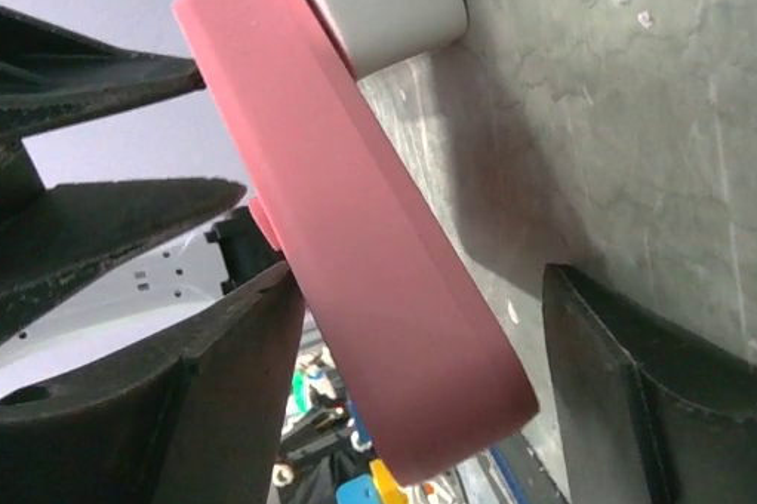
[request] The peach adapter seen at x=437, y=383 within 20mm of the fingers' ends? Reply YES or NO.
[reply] NO
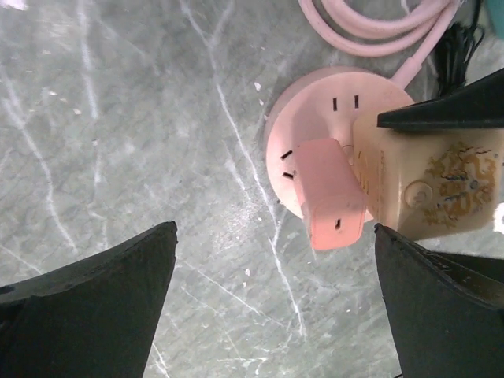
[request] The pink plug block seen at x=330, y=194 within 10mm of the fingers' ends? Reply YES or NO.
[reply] NO
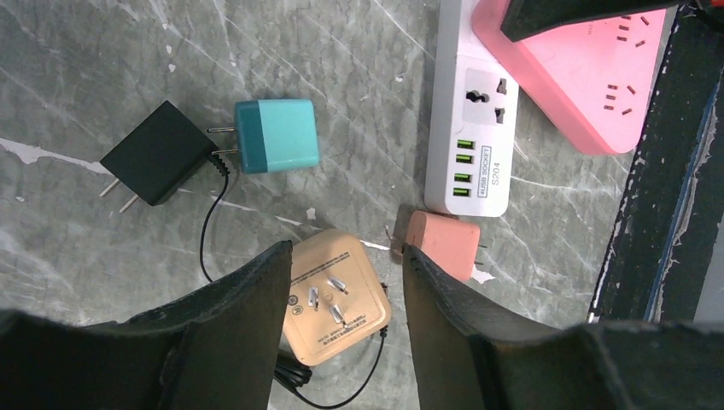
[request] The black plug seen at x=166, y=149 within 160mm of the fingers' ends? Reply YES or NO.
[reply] YES
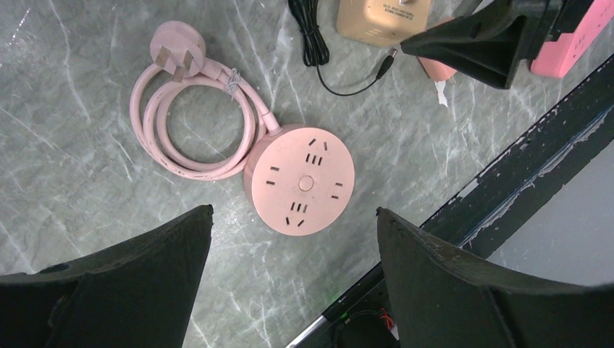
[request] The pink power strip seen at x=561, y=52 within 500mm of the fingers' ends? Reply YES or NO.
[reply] YES
